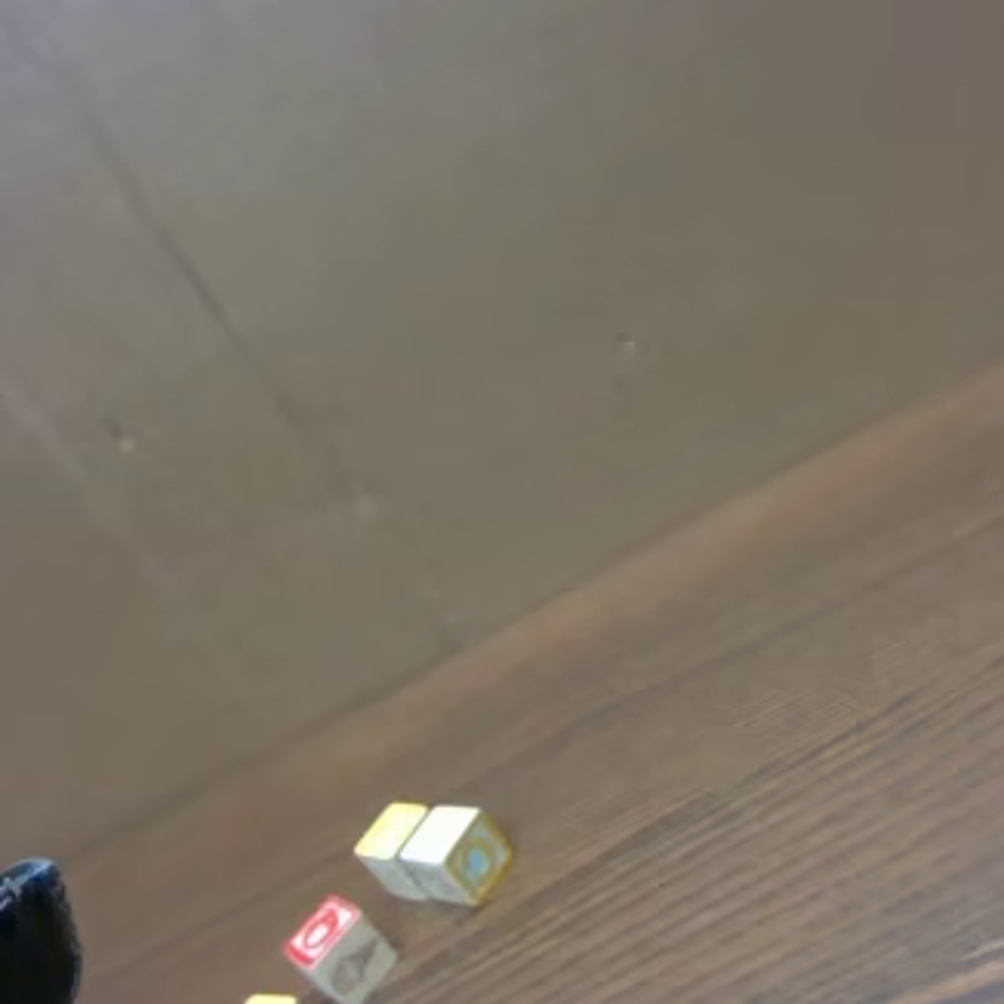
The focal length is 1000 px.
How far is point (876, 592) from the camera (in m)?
0.461
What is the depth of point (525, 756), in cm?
51.1
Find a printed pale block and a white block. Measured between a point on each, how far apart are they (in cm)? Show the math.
Printed pale block: at (454, 851), depth ≈ 42.4 cm
White block: at (380, 845), depth ≈ 45.5 cm
Offset in the image plane ≈ 3.7 cm
Depth offset = 45.5 - 42.4 = 3.1 cm
Total distance = sqrt(offset in the image plane^2 + depth offset^2) = sqrt(3.7^2 + 3.1^2) = 4.8 cm
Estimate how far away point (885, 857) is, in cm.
33.1
